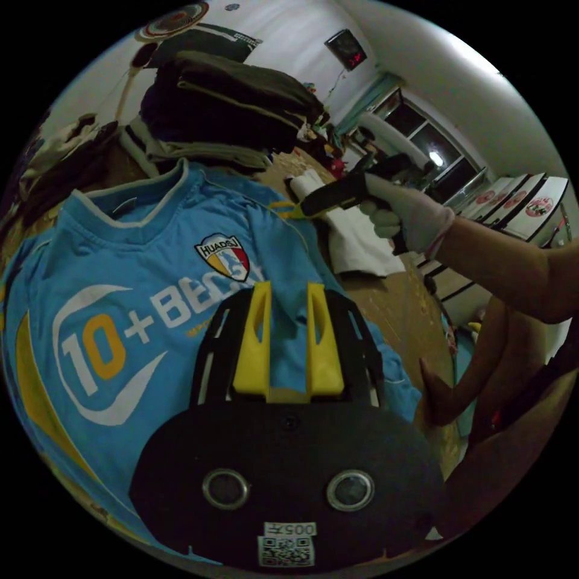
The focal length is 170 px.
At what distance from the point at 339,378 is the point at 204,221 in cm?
27.1

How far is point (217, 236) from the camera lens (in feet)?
0.756

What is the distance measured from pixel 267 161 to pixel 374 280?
1.473 ft

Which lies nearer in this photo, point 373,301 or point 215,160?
point 215,160

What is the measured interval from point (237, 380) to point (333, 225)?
0.372 m

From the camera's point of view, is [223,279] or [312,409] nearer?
[312,409]

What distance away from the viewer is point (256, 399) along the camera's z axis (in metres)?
0.062

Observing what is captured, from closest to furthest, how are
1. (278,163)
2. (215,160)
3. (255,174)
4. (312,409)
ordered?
(312,409) → (215,160) → (255,174) → (278,163)

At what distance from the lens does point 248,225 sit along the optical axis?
27.0 cm

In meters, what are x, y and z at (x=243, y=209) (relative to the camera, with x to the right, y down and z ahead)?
(-0.087, -0.152, 0.279)

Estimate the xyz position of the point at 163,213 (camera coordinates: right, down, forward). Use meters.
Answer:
(-0.178, -0.110, 0.178)

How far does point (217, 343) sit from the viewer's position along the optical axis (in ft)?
0.255

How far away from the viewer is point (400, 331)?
44.9cm

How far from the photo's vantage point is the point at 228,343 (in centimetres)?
7.8

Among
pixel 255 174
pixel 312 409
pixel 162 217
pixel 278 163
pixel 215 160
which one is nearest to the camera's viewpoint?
pixel 312 409

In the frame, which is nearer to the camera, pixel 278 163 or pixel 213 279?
pixel 213 279

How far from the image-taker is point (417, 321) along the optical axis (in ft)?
1.926

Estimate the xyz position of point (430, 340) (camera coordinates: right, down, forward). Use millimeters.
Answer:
(650, 218, 620)

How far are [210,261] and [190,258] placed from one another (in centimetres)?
2.7

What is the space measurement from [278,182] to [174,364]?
1.758 ft

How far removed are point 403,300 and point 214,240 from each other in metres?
0.660

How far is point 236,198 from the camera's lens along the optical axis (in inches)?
10.85

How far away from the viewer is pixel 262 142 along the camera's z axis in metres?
0.256
